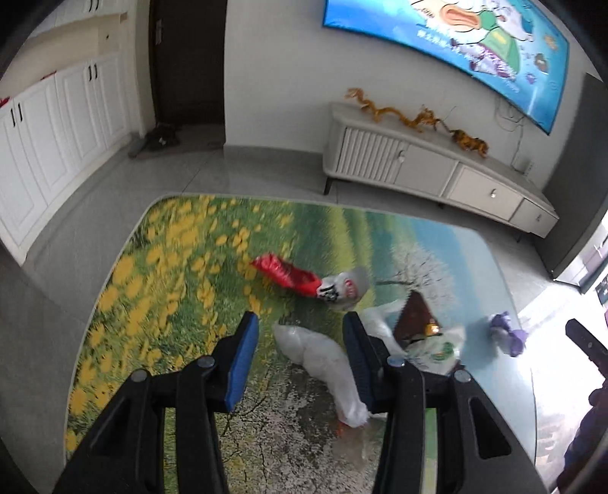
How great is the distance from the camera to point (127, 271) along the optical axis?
228 mm

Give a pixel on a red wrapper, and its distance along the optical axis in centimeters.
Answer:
(285,272), 22.7 centimeters

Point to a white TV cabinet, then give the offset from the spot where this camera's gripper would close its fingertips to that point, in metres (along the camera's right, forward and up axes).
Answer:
(436,171), offset (0.651, 0.799, 0.441)

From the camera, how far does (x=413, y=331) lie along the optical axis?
18.0 centimetres

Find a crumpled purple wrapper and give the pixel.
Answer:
[507,330]

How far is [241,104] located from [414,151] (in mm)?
923

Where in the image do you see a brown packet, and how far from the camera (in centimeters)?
(416, 315), 18.5 centimeters

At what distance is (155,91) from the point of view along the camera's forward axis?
1.372 metres

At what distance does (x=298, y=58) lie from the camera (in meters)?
0.823

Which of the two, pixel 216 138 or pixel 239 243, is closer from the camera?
pixel 239 243

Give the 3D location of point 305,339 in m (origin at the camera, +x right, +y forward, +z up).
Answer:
(0.004, 0.177, -0.066)

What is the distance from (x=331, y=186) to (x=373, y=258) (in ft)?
3.220

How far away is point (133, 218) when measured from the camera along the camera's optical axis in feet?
3.029

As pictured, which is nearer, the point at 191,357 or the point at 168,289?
the point at 191,357

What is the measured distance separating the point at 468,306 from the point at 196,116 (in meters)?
2.169

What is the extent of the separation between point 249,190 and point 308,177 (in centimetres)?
33.2

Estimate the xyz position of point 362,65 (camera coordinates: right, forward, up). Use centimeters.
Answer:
(29.2, 80.4, 90.2)

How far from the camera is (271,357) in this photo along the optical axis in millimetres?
192

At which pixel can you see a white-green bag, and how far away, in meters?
(436,351), 0.140 meters

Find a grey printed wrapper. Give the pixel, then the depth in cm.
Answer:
(344, 288), 21.4 cm

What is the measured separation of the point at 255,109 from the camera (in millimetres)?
1069

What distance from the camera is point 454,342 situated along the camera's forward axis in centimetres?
13.6

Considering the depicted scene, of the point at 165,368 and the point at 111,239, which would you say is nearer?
the point at 165,368
